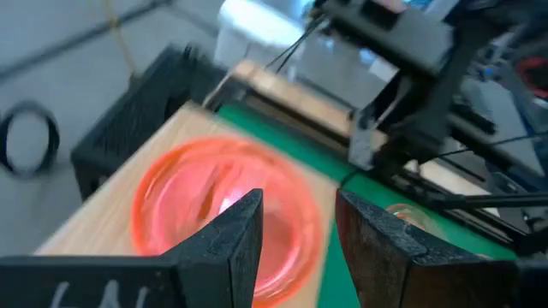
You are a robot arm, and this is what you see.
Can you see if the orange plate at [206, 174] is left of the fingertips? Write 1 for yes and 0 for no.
1
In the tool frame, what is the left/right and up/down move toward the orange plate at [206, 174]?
2.7 inches to the left, 1.4 inches down
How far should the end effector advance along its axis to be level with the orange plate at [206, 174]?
around 4.4 inches
